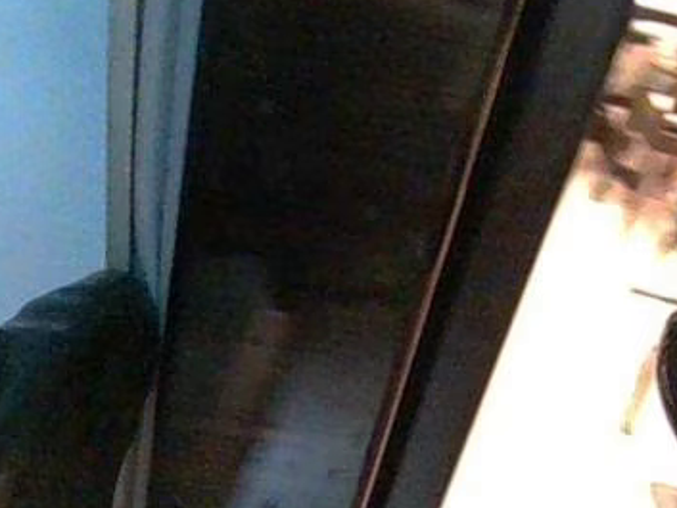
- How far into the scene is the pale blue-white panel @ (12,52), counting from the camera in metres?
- approx. 0.085 meters
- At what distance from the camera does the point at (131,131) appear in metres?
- approx. 0.083 meters
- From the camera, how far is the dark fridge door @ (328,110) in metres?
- approx. 0.074 meters
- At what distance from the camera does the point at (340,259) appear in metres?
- approx. 0.082 meters
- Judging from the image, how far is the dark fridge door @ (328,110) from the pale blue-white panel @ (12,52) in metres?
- approx. 0.038 meters
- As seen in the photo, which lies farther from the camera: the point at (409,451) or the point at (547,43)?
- the point at (409,451)
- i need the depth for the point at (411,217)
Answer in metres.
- approx. 0.079 meters
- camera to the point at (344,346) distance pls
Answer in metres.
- approx. 0.088 meters
